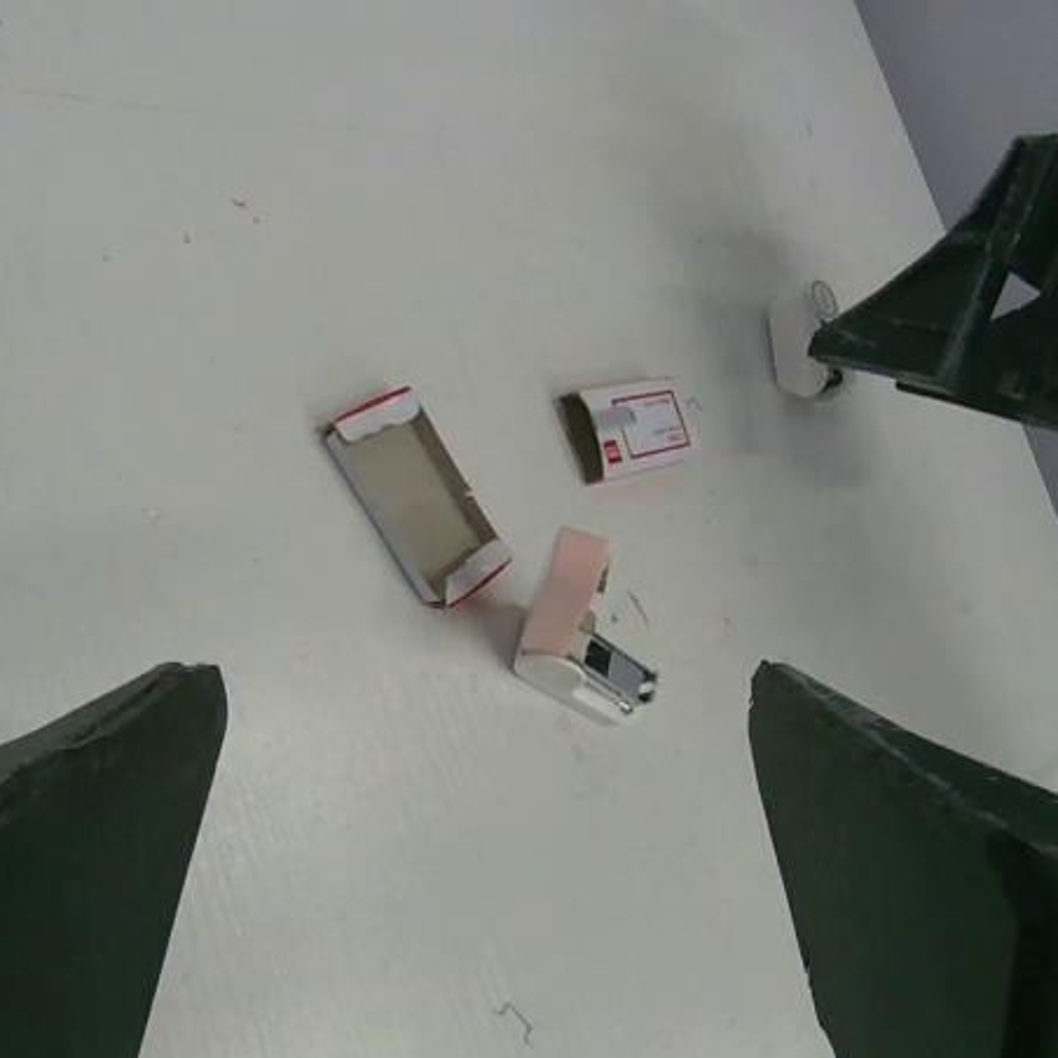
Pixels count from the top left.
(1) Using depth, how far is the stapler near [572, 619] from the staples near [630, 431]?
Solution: It's about 5 in.
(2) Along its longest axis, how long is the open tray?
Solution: around 3 in
